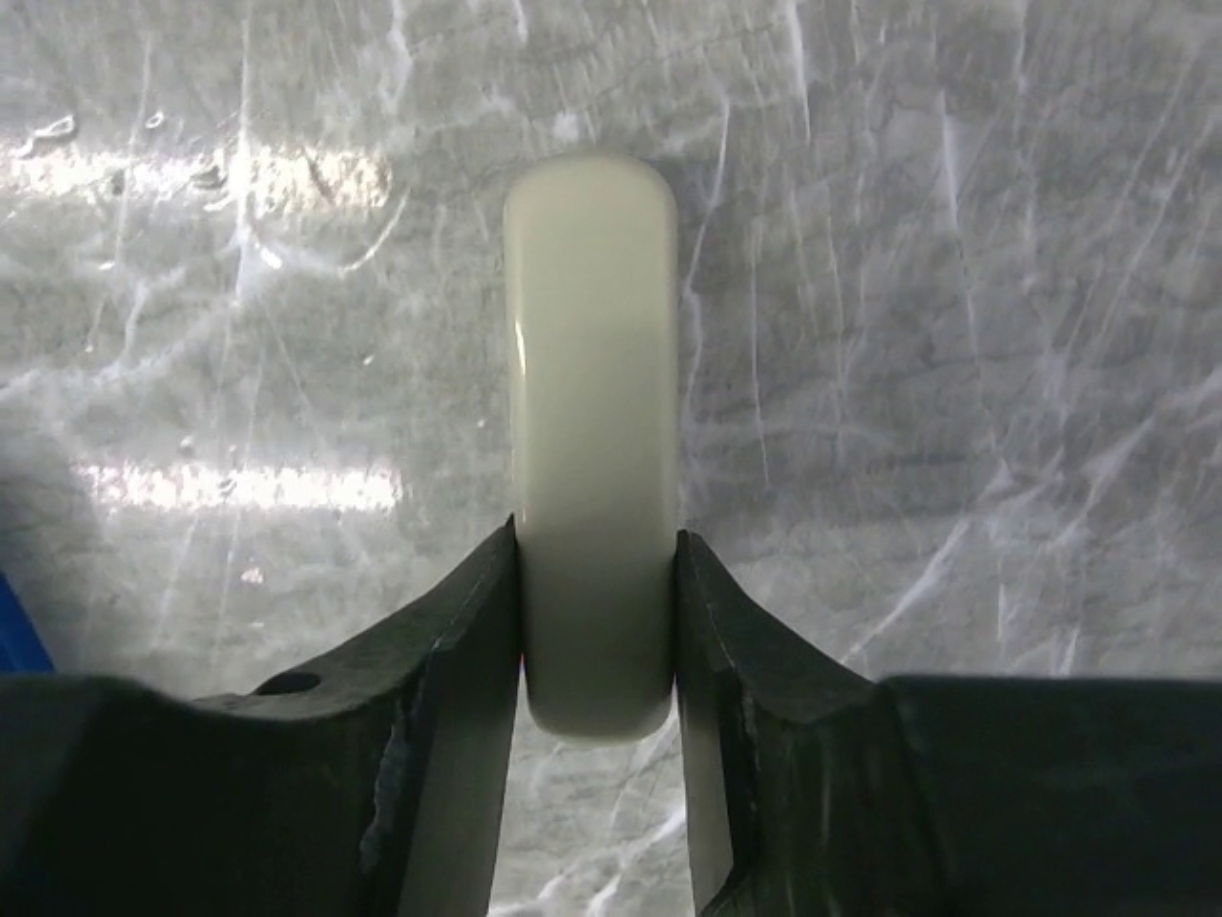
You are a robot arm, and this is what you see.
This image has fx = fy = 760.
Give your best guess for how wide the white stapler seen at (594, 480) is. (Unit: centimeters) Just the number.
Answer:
2.8
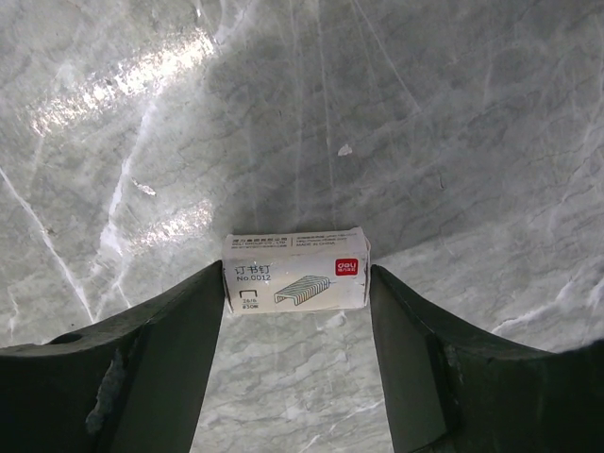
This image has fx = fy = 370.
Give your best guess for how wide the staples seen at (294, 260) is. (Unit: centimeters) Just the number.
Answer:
3.1
